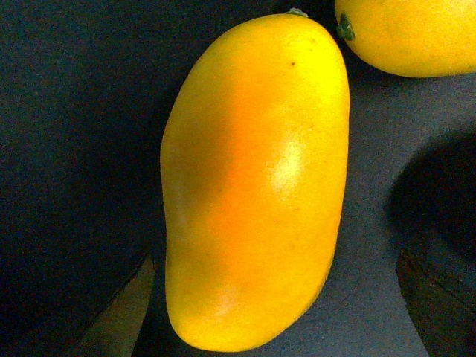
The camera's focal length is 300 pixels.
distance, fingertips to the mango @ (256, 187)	3.3 cm.
